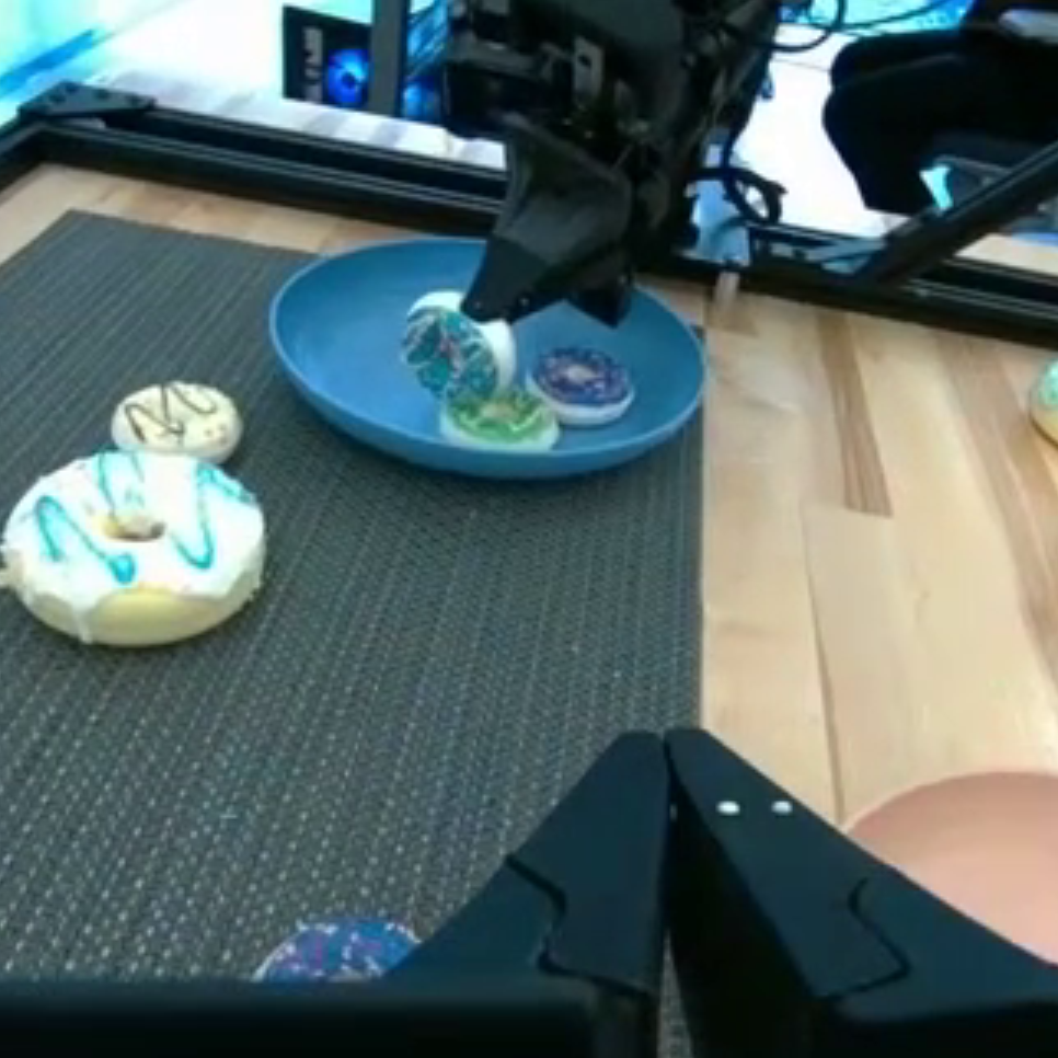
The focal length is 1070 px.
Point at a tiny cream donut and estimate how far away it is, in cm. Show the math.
Location: (139, 524)
Endpoints: (0, 540), (266, 558)
Size in the image = √((266 − 0)² + (558 − 540)²) = 267 px
Actual size ≈ 8.4 cm
Depth = focal length × actual size / size in the image = 1070 × 8.4 / 267 = 33.7 cm
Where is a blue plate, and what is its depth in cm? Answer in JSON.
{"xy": [349, 294], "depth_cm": 53.2}
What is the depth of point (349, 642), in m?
0.367
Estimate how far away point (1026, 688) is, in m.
0.410
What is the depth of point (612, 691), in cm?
37.1
